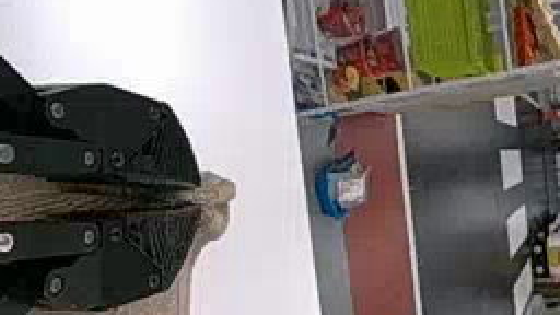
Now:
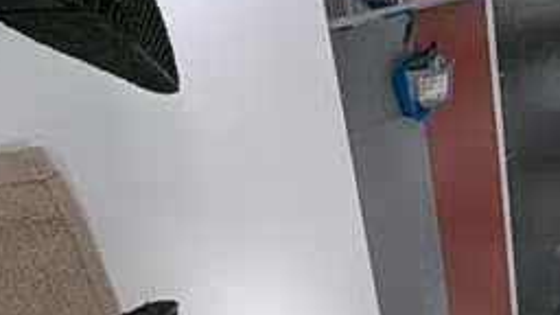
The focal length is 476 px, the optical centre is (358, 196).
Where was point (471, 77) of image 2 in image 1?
[384, 186]
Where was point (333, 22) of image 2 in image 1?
hidden
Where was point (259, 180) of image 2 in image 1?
[234, 168]
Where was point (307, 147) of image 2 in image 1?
[271, 154]
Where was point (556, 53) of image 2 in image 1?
[457, 175]
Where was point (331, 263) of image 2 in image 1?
[285, 259]
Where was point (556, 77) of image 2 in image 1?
[458, 196]
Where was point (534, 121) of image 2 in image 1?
[441, 233]
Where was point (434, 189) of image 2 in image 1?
[351, 288]
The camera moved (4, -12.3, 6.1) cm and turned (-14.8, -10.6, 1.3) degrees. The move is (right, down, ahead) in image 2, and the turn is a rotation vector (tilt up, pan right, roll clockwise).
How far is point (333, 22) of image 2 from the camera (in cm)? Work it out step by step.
Same point in image 1: hidden, so can't triangulate
Depth by eye ≈ 148.4 cm
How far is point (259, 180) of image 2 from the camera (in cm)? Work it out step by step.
Same point in image 1: (234, 168)
Lens distortion: small
With the camera's turn undone = (234, 168) rotated by (14.8, 10.6, -1.3) degrees = (319, 44)
Parallax in y = 44 - 180 = -136 px
Pixels from centre = 44 - 196 = -152 px
Depth = (focal length · move down - pixels from centre · move ahead) / parallax = (476 · (-12.3) - (-152) · 6.1) / (-136) = (-5854.8 - (-927.2)) / (-136) = -4927.6 / (-136) = 36.2 cm
